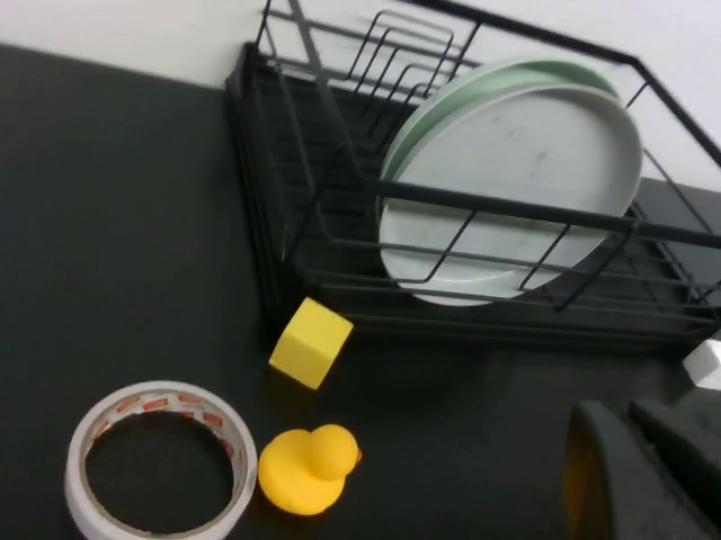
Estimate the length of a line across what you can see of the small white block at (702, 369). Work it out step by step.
True span ≈ 3.8 cm
Edge pixels: (702, 343), (702, 387)
Apparent span = 387 − 343 = 44 px
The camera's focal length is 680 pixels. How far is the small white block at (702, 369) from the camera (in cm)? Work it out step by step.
Depth = focal length × true span / apparent span = 680 × 3.8 / 44 = 58.7 cm
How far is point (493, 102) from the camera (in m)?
0.414
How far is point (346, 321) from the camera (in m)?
0.446
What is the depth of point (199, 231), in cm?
50.0
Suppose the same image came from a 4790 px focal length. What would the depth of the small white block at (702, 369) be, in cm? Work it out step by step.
Depth = focal length × true span / apparent span = 4790 × 3.8 / 44 = 413.7 cm
